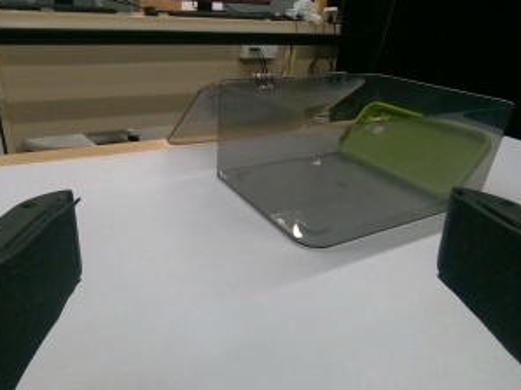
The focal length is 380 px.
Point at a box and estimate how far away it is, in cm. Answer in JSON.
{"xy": [350, 149], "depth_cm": 25.9}
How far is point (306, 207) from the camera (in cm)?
27.6
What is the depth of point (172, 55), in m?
1.460
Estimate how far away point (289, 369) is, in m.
0.188
